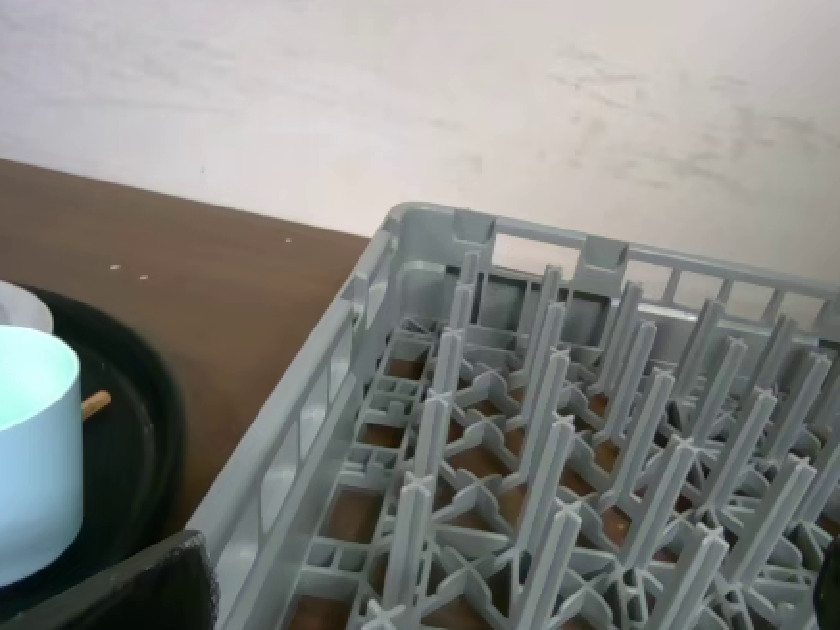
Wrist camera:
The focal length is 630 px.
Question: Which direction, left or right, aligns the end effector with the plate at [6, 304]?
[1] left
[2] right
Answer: [1]

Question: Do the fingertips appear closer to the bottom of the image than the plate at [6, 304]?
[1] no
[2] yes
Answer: [2]

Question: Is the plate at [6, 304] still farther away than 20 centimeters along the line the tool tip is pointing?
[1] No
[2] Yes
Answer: [2]

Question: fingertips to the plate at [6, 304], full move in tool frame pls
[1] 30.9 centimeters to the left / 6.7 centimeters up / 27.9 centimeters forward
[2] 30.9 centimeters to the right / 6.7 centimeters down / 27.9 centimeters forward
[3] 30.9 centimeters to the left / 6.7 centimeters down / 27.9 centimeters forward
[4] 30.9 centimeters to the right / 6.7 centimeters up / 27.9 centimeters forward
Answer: [3]

